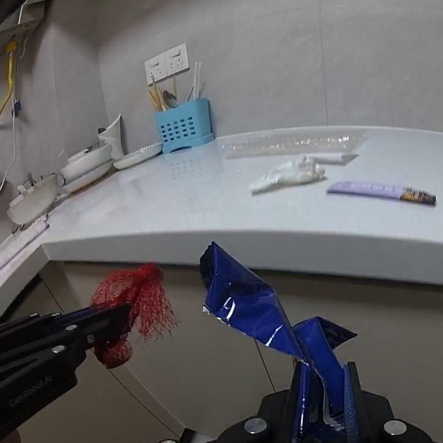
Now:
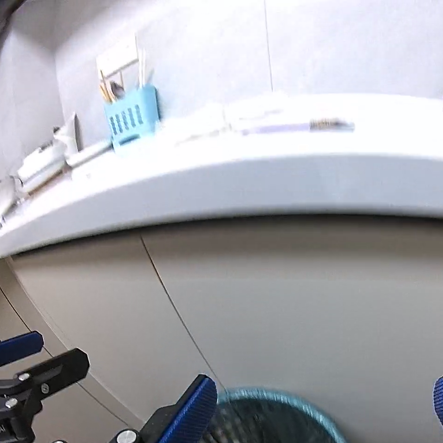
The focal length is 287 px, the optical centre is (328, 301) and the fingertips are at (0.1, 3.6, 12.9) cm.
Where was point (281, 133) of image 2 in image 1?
[368, 199]
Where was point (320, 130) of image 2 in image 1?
[408, 203]
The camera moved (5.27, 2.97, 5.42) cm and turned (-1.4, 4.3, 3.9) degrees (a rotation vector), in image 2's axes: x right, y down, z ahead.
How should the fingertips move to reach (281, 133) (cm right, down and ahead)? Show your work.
Same point in image 1: (368, 199)
Lens distortion: too large to triangulate
Depth by eye ~ 18.9 cm
Right of the camera ~ -3.5 cm
Down from the camera ~ -12.8 cm
Offset = (right, down, depth) - fingertips = (-3.5, -12.8, 18.9) - (0.1, 3.6, 12.9) = (-3.6, -16.4, 6.0) cm
Is that point where the fingertips would close? no
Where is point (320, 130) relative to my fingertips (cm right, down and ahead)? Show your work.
Same point in image 1: (408, 203)
Lens distortion: too large to triangulate
Depth by eye ~ 18.3 cm
Right of the camera ~ -0.6 cm
Down from the camera ~ -12.5 cm
Offset = (right, down, depth) - fingertips = (-0.6, -12.5, 18.3) - (0.1, 3.6, 12.9) = (-0.7, -16.1, 5.4) cm
Is that point where the fingertips would close? no
